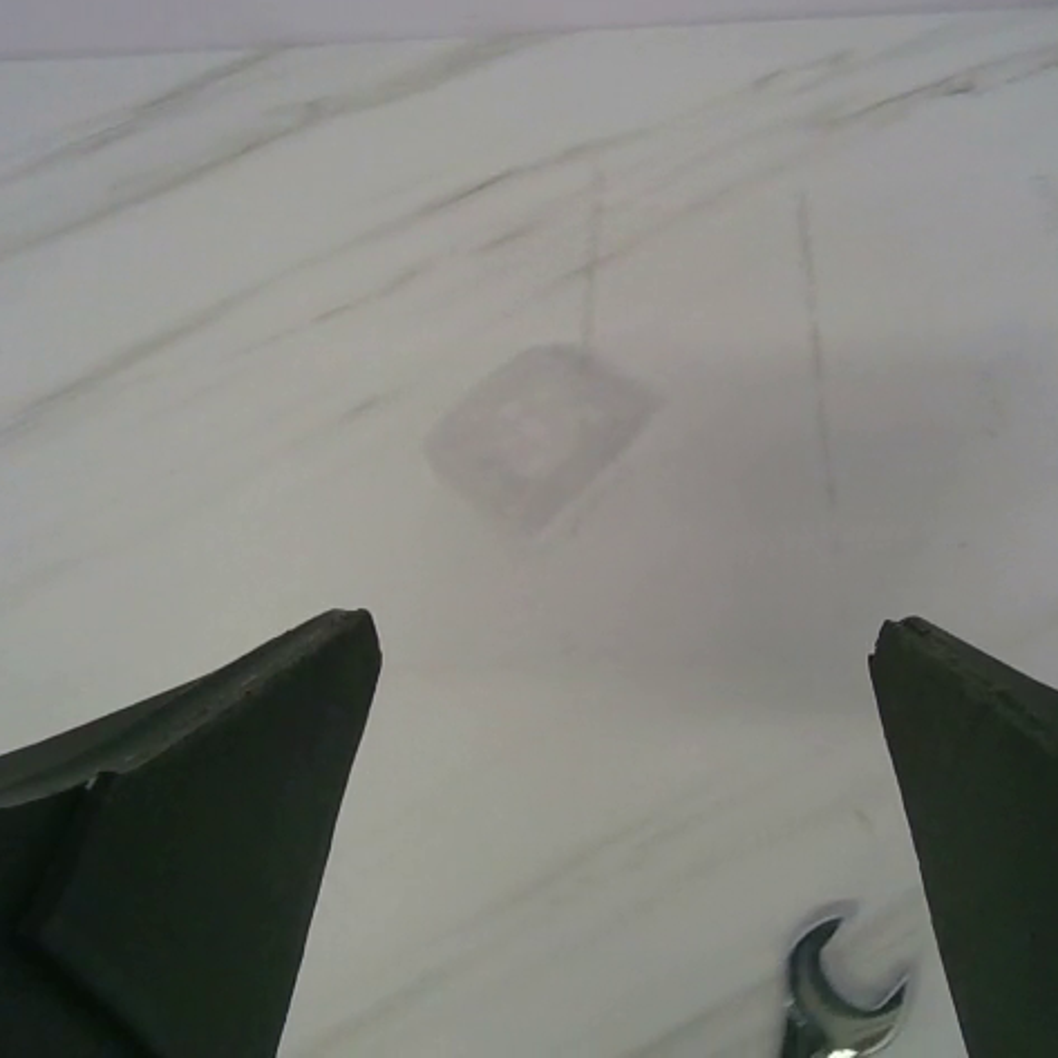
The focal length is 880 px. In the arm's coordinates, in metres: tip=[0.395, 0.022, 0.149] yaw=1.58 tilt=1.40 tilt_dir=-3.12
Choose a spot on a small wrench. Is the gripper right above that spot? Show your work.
Small wrench: at (826, 1025)
Where the gripper would land: (639, 810)
Gap right in the picture ~ 0.050 m
Gap up in the picture ~ -0.057 m
Picture right, in the arm's axes = (cos(yaw), sin(yaw)) = (cos(1.58), sin(1.58)) = (-0.009, 1.000)
Picture up, in the arm's axes = (-sin(yaw), cos(yaw)) = (-1.000, -0.009)
Move = gap right * picture right + gap up * picture up = 0.050 * (-0.009, 1.000) + (-0.057) * (-1.000, -0.009) = (0.057, 0.051) m
Target = tip + move = (0.395, 0.022) + (0.057, 0.051) = (0.452, 0.073) m
Length of the move = sqrt(0.057**2 + 0.051**2) = 0.076 m
Lined up (within 0.02 m)? 0.076 >= 0.02, so no
